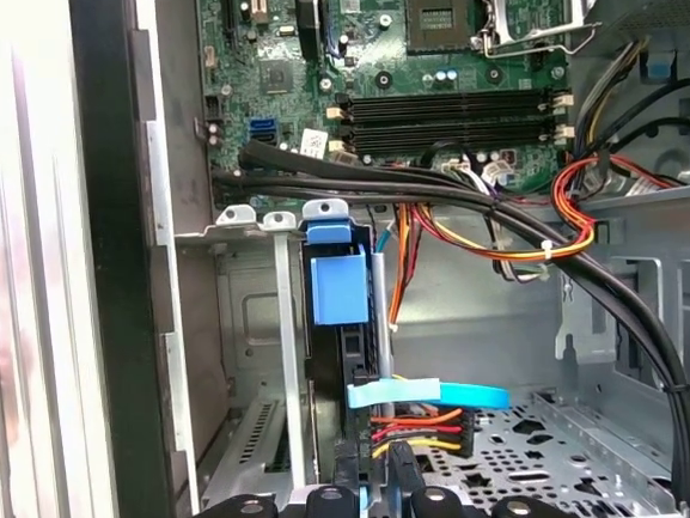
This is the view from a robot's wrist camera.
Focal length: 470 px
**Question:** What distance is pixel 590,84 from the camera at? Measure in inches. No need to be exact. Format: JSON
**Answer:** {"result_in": 13}

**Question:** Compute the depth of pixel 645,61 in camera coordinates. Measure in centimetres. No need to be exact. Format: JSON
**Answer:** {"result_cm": 33}

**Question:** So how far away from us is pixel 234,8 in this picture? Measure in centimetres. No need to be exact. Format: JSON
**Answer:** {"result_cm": 32}

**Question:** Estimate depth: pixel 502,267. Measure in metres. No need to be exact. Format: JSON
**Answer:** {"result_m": 0.29}

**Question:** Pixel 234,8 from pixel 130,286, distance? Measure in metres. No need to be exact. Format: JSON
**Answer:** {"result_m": 0.23}

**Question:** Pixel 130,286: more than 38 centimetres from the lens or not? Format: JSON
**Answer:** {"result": false}

